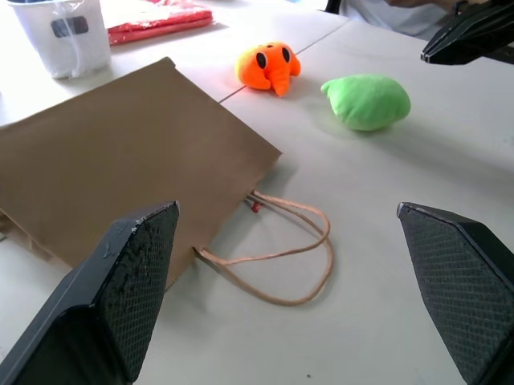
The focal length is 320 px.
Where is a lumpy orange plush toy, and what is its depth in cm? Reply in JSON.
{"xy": [265, 67], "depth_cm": 40.9}
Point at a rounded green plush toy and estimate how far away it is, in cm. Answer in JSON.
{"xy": [366, 102], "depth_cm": 35.2}
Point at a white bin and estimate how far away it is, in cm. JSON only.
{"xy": [65, 30], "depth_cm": 36.1}
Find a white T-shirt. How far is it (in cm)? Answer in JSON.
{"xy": [416, 22], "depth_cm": 81.6}
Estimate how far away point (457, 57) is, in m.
0.213
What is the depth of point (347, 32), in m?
0.609
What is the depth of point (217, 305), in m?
0.217
